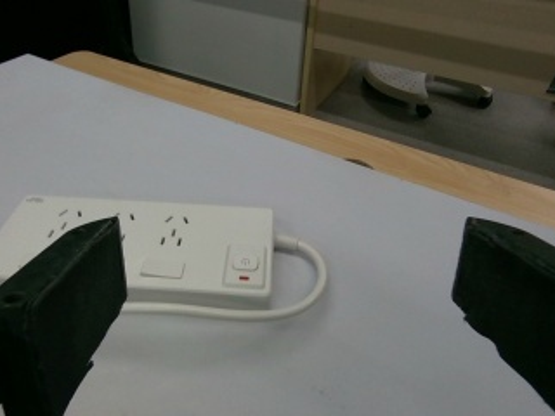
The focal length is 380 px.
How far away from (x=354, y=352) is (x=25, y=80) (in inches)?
22.18

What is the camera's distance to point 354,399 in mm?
228

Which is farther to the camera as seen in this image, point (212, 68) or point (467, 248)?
point (212, 68)

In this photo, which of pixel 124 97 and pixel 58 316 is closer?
pixel 58 316

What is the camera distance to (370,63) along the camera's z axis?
1.850 m

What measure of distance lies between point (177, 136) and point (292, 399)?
309 mm

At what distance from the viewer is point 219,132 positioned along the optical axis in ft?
1.430

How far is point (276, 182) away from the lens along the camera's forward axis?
37.5cm

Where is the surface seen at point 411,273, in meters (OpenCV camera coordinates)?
(0.105, 0.051, 0.303)

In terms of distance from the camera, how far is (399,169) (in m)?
0.437

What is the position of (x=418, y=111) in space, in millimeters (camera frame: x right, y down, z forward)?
(637, -436, 1744)

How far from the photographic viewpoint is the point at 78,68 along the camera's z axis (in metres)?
0.593

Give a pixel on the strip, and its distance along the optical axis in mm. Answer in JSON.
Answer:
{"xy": [139, 248], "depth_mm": 272}

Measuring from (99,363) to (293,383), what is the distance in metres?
0.123

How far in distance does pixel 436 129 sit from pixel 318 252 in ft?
5.068

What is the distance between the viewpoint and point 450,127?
1.686 m

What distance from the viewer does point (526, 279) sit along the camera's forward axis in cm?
7.8

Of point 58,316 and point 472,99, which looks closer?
point 58,316
